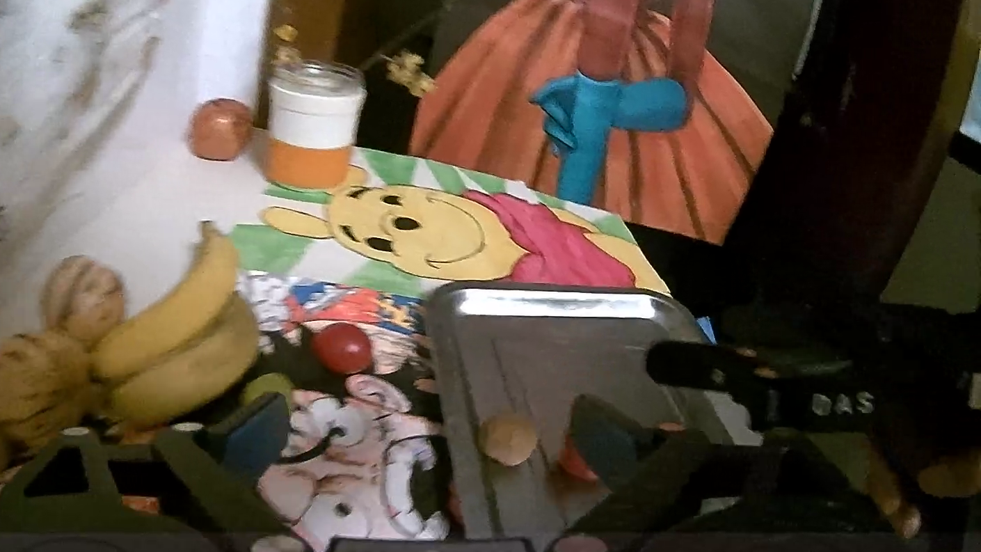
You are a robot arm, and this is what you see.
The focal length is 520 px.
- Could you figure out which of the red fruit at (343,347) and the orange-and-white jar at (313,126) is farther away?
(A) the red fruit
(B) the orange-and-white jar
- (B)
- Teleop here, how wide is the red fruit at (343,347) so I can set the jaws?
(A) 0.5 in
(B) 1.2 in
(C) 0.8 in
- (B)
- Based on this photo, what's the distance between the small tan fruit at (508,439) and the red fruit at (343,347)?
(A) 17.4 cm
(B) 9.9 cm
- (B)
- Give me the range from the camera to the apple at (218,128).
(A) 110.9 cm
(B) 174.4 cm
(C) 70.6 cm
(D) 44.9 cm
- (D)
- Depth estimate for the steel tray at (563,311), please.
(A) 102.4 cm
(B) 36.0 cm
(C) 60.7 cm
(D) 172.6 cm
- (B)
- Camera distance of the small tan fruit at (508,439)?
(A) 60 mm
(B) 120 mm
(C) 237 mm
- (C)
